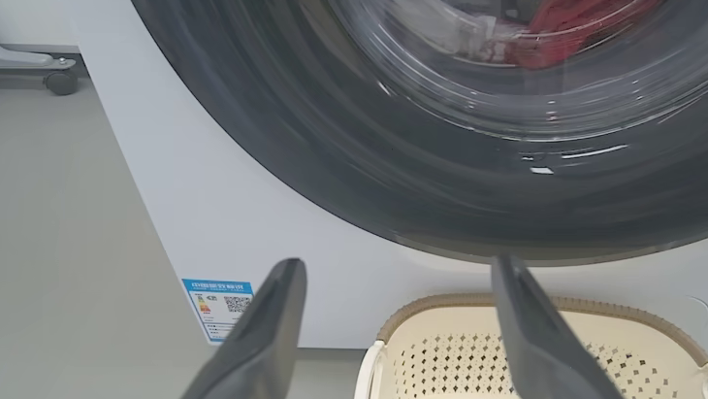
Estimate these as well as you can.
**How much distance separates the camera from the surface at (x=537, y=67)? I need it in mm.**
Approximately 335 millimetres.

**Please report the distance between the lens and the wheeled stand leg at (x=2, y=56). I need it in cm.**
About 84.0 centimetres.

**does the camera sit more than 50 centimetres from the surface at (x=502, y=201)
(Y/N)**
N

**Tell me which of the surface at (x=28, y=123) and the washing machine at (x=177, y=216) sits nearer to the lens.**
I'd say the washing machine at (x=177, y=216).

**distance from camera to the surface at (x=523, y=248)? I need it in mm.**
Maybe 322 millimetres.

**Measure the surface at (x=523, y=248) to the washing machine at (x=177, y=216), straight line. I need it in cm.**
Around 25.9 centimetres, point to point.

